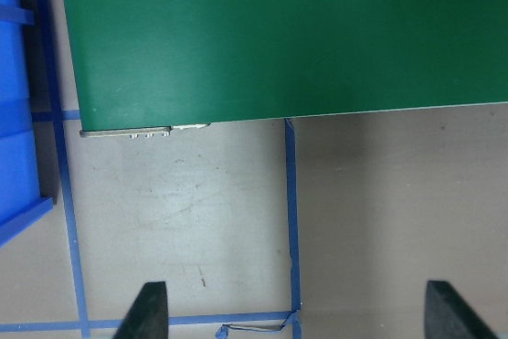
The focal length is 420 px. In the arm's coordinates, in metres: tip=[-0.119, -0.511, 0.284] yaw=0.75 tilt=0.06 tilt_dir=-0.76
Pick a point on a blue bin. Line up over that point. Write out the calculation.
Blue bin: at (7, 204)
Where the gripper would land: (278, 148)
Error right in the image ≈ -0.246 m
Error up in the image ≈ -0.036 m
Image right, in the arm's axes = (cos(yaw), sin(yaw)) = (cos(0.75), sin(0.75)) = (0.732, 0.682)
Image up, in the arm's axes = (-sin(yaw), cos(yaw)) = (-0.682, 0.732)
Move = error right × image right + error up × image up = -0.246 × (0.732, 0.682) + (-0.036) × (-0.682, 0.732) = (-0.156, -0.194) m
New position = tip + move = (-0.119, -0.511) + (-0.156, -0.194) = (-0.275, -0.705) m
Length of the move = √((-0.156)² + (-0.194)²) = 0.249 m
Lined up before the move (within 0.02 m)? 0.249 ≥ 0.02, so no
